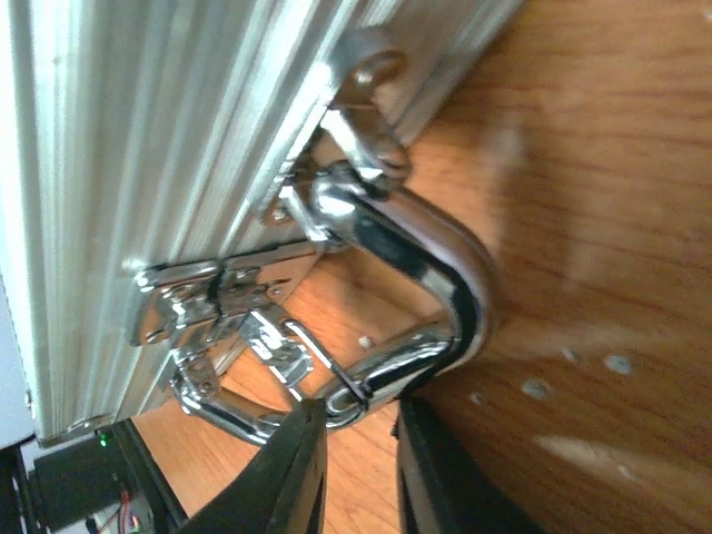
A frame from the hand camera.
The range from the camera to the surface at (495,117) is 7.0 centimetres.
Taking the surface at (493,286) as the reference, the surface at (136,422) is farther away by 27.3 centimetres.
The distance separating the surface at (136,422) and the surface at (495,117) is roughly 36.1 centimetres.
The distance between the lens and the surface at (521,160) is 6.8 centimetres.
